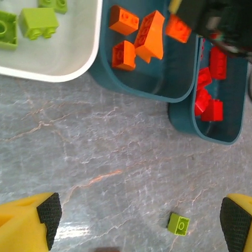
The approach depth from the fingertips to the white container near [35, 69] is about 17.2cm.
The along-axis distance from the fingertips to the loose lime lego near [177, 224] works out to 18.6cm.
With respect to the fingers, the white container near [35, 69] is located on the left.
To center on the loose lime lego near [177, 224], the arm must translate right.
